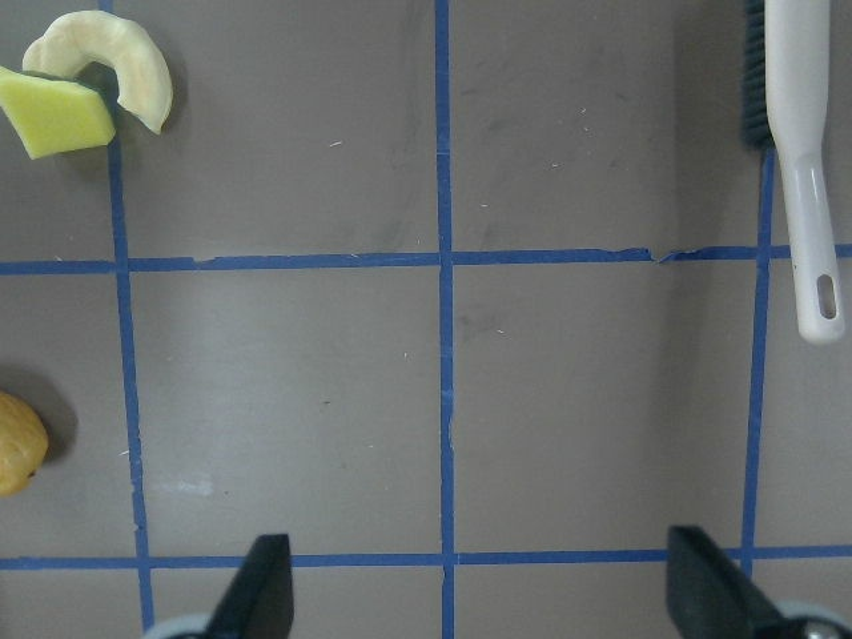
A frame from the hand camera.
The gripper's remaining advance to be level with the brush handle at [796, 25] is 25 cm.
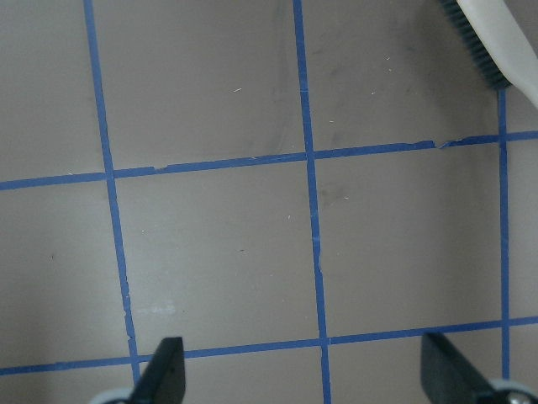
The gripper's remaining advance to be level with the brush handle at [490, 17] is 28 cm.
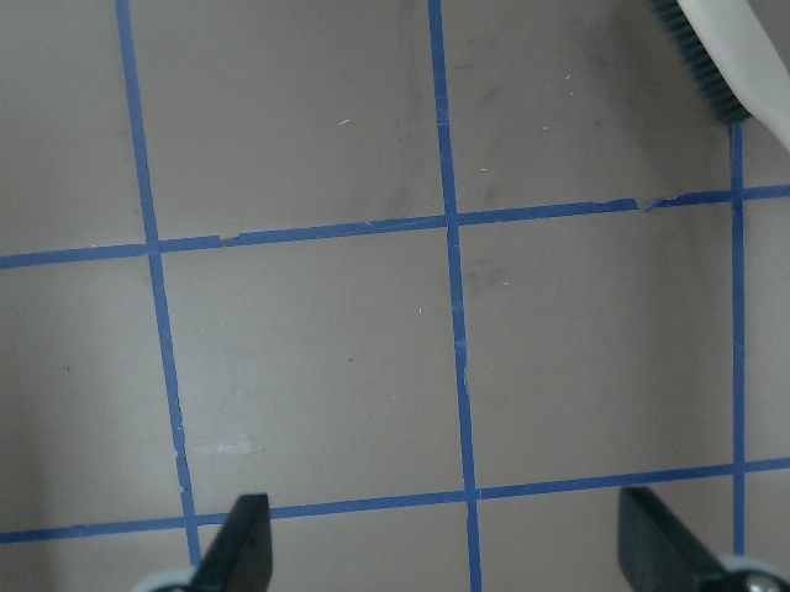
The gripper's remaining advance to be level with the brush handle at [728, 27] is 27 cm.
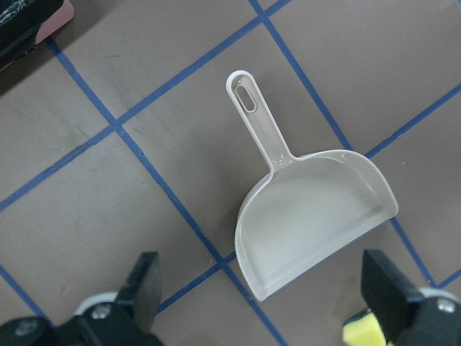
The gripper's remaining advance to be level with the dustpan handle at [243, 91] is 32 cm.
